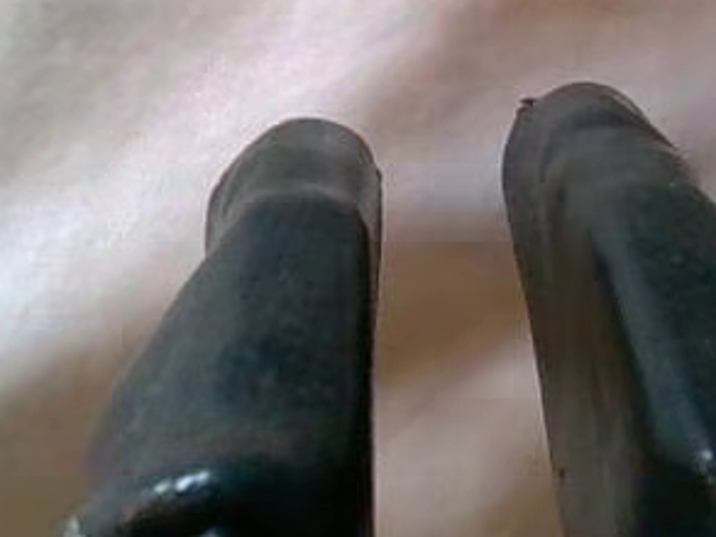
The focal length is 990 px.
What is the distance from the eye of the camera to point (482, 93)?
0.12 m

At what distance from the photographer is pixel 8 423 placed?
15.0 cm

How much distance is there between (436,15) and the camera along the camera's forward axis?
4.55 inches

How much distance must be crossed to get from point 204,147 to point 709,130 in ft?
0.22

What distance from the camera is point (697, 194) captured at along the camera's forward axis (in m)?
0.07

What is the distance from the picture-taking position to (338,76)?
0.12m

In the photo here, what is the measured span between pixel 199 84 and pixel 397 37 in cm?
2.6

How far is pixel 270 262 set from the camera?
6.7 cm

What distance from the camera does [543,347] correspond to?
0.09 m

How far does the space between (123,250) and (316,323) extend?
0.251ft

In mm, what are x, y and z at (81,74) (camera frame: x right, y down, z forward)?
(-34, -24, 126)

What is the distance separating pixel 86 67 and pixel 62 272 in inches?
1.09

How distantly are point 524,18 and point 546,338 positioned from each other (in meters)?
0.05

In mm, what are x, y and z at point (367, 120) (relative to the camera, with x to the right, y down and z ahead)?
(1, -19, 126)

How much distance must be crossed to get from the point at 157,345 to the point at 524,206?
4.5cm

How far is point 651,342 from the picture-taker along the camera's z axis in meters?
0.06

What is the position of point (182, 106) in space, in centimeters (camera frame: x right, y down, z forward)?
(-2.2, -2.0, 12.5)

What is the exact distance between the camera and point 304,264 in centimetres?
6.7
